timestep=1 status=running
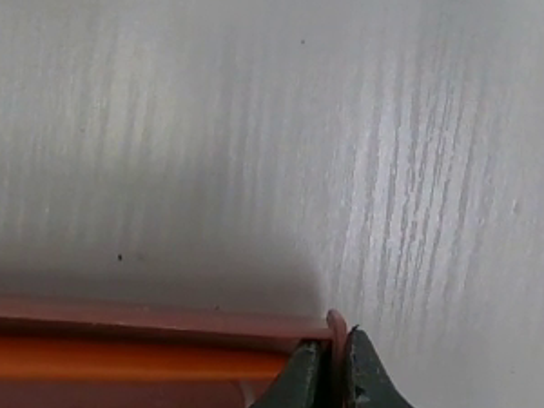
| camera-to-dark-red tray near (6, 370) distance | 5.9 in. |
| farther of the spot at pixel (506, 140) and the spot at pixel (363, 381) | The spot at pixel (506, 140). |
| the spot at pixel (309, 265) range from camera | 6.5 in. |
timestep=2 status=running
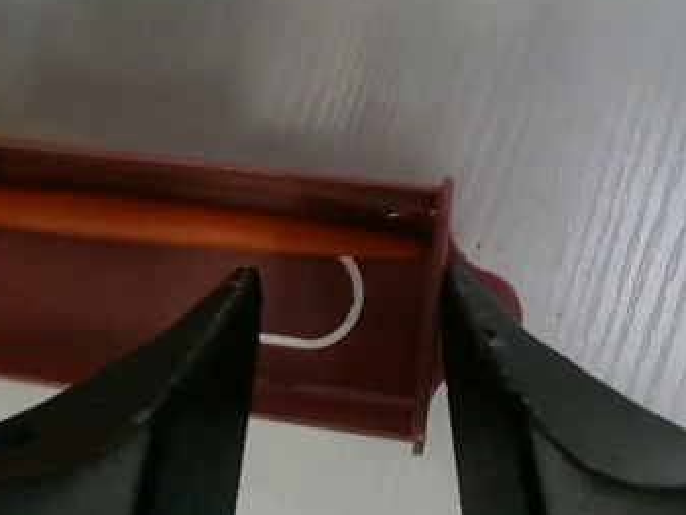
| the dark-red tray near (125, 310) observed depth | 6.5 in. |
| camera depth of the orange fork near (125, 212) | 6.2 in. |
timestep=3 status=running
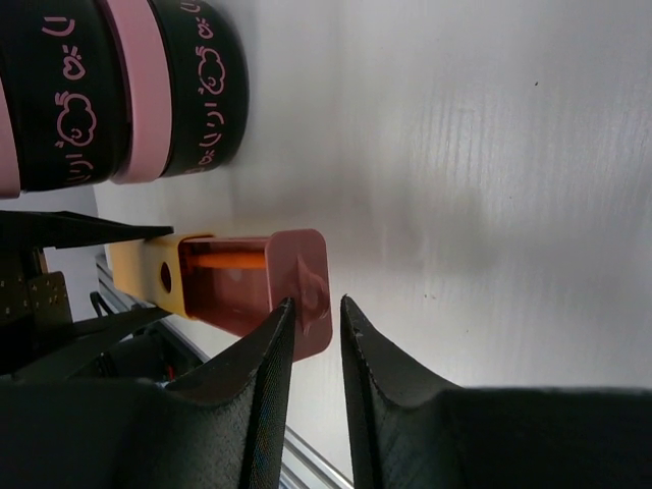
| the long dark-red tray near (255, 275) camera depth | 7.7 in. |
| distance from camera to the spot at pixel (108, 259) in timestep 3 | 25.3 in. |
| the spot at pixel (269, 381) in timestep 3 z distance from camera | 3.2 in. |
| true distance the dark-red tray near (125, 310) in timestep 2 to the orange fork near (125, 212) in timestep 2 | 0.8 in. |
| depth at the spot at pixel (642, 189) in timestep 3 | 4.7 in. |
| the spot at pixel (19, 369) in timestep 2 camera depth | 6.4 in. |
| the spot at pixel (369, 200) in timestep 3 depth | 8.0 in. |
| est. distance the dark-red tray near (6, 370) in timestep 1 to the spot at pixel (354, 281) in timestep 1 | 3.0 in. |
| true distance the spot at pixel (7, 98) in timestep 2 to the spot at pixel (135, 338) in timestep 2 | 3.1 in. |
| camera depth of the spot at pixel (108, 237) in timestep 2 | 6.3 in. |
